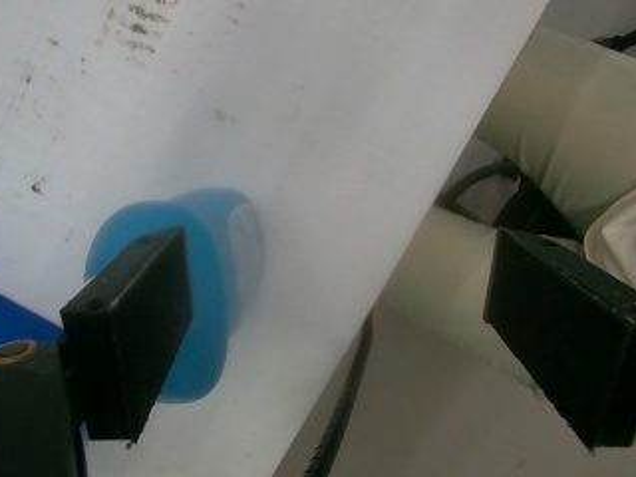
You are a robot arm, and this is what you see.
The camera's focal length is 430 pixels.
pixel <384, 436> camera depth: 105.1 centimeters
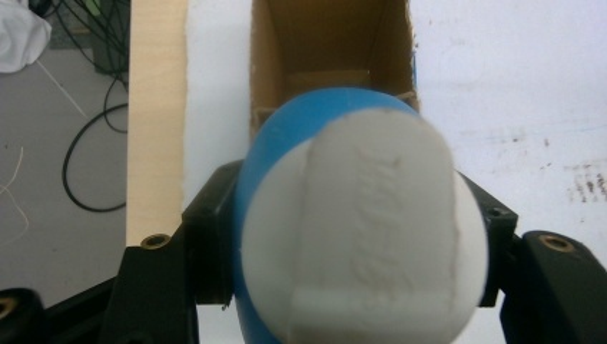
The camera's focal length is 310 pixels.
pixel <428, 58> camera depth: 35.2 centimeters
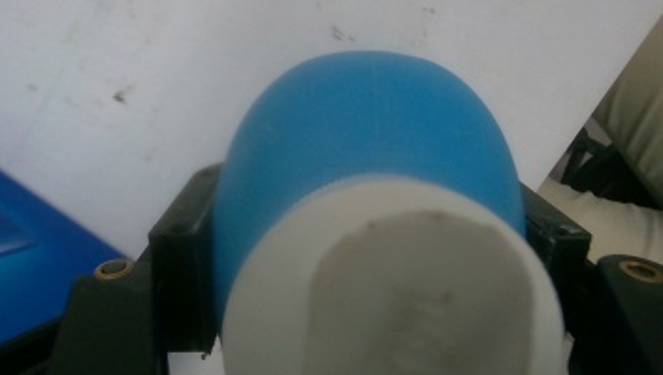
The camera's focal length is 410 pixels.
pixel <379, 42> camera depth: 25.5 centimeters
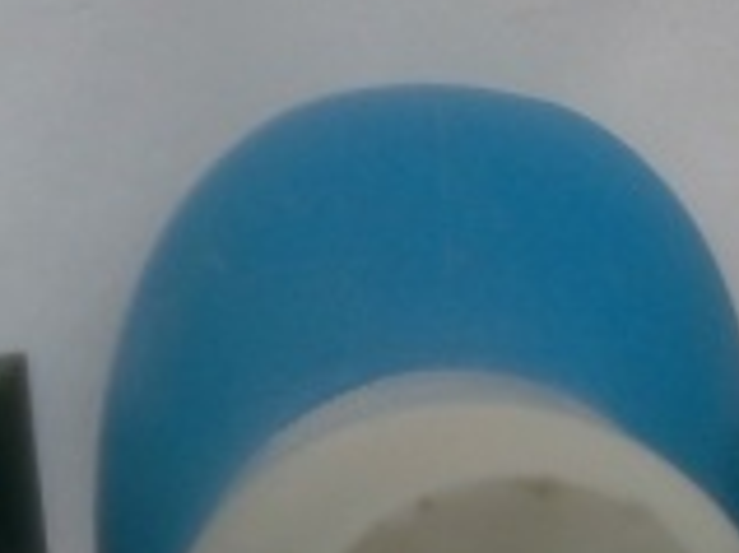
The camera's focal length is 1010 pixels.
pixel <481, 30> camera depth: 23.1 centimeters
